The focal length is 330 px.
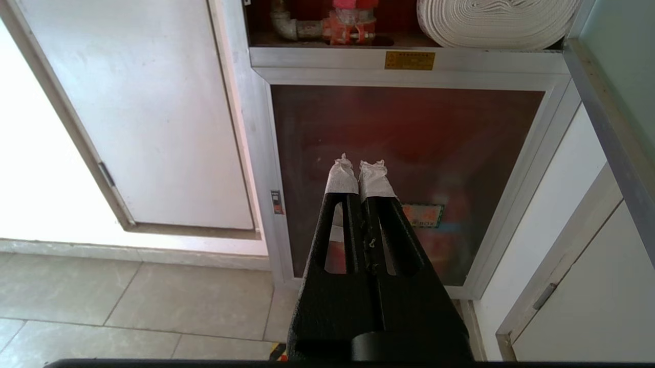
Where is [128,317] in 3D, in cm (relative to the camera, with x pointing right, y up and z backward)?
(-76.5, -49.8, -125.9)

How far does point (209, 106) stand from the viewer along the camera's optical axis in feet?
3.25

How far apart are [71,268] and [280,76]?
1.38 meters

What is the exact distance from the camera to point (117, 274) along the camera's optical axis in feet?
4.60

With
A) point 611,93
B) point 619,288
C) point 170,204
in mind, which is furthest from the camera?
point 170,204

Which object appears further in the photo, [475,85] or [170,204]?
[170,204]

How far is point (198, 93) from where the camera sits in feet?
3.18

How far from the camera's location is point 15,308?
4.227ft

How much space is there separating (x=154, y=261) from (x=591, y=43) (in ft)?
5.22

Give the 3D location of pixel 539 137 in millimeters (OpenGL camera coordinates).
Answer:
(450, 105, -719)

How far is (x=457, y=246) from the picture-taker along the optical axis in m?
0.97

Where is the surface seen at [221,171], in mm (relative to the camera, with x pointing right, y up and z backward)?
(-374, 49, -1148)

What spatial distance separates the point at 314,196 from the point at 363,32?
1.384 feet

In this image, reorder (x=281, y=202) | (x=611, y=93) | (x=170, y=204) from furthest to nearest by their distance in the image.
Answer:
(x=170, y=204) > (x=281, y=202) > (x=611, y=93)

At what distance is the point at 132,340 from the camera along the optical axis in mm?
1194

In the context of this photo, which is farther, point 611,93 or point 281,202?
point 281,202

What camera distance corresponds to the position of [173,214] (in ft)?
4.30

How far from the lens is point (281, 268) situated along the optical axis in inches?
43.40

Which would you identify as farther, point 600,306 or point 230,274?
point 230,274

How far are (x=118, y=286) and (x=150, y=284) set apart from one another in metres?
0.13

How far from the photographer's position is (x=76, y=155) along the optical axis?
111.8 cm

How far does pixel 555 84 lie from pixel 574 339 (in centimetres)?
53.8

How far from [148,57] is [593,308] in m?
1.21
